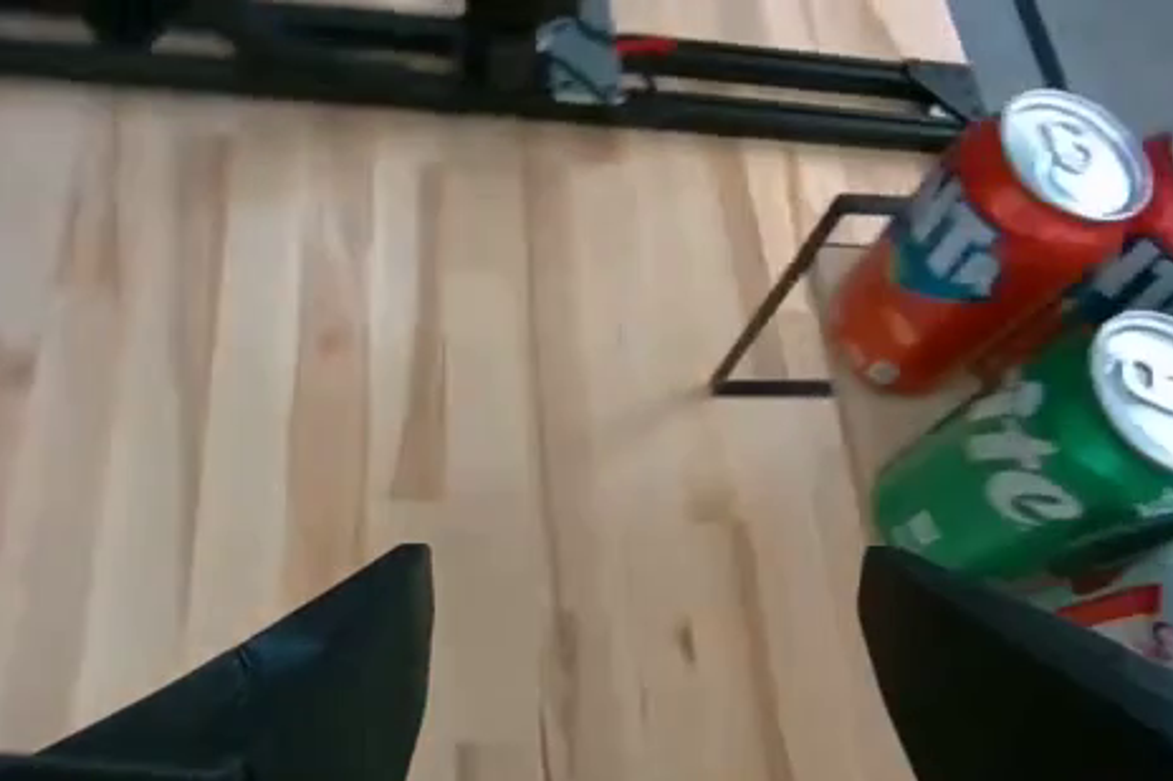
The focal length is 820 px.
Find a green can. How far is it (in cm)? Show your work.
Location: (1088, 453)
Endpoints: (1022, 369), (1103, 546)
Apparent size = sqrt((1103 - 1022)**2 + (546 - 369)**2) = 195 px
Real size ~ 6.0 cm
Distance from the camera = focal length * real size / apparent size = 820 * 6.0 / 195 = 25.2 cm
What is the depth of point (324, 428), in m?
0.46
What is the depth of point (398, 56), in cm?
56.2
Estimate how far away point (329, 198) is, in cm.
52.1
